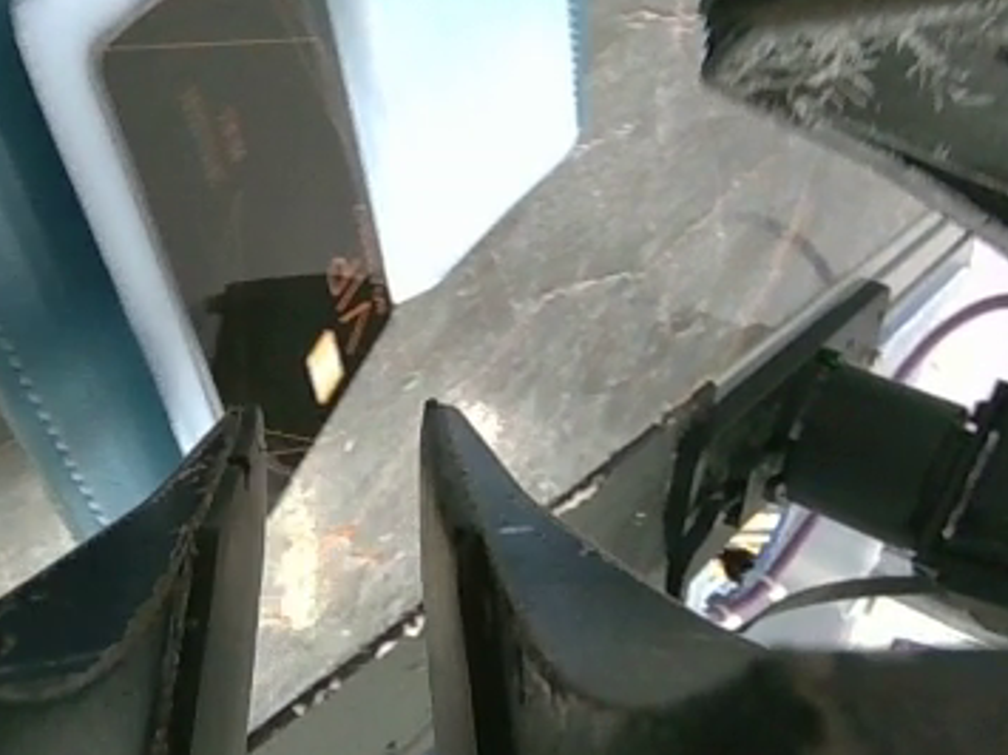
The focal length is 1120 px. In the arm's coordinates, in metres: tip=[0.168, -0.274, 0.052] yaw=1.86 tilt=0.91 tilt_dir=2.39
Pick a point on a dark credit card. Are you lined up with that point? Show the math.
Dark credit card: pixel (220, 80)
Where the gripper would land, going straight down: (220, 377)
Gap right in the image ≈ 0.006 m
Gap up in the image ≈ 0.042 m
Image right, in the arm's axes = (cos(yaw), sin(yaw)) = (cos(1.86), sin(1.86)) = (-0.285, 0.958)
Image up, in the arm's axes = (-sin(yaw), cos(yaw)) = (-0.958, -0.285)
Move = gap right * image right + gap up * image up = 0.006 * (-0.285, 0.958) + 0.042 * (-0.958, -0.285) = (-0.042, -0.006) m
New position = tip + move = (0.168, -0.274) + (-0.042, -0.006) = (0.126, -0.280) m
Length of the move = sqrt((-0.042)^2 + (-0.006)^2) = 0.042 m
Lined up (within 0.02 m)? 0.042 >= 0.02, so no
